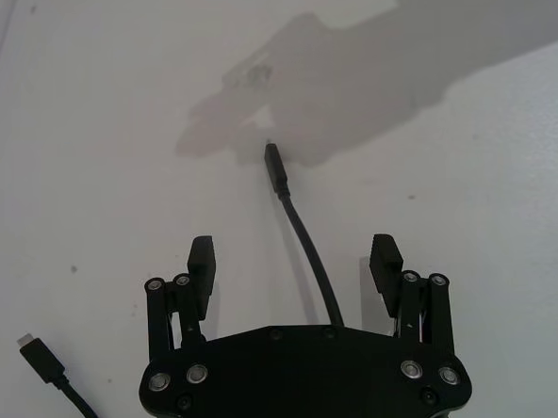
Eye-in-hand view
Q: Depth estimate for the spot at pixel (x=442, y=135), please. Give it in centimeters. Roughly is fine.
A: Roughly 22 cm
Q: Tell me how far into the scene the spot at pixel (x=226, y=313) sits, measured from the camera. Give it in centimeters. Roughly is fine.
A: Roughly 23 cm
Q: Which one is less deep in the scene, the spot at pixel (x=41, y=79) or the spot at pixel (x=406, y=6)?
A: The spot at pixel (x=406, y=6)
Q: Could you tell me how far apart the spot at pixel (x=381, y=125) and the spot at pixel (x=11, y=55) really are, in centimeters? Roughly is fine.
A: Roughly 41 cm
Q: I'm trying to tell which is farther from the camera, the spot at pixel (x=381, y=125) or the spot at pixel (x=11, y=55).
A: The spot at pixel (x=11, y=55)
Q: Any idea how far the spot at pixel (x=442, y=135) is from the spot at pixel (x=41, y=79), in centimeters? Roughly is fine.
A: Roughly 37 cm
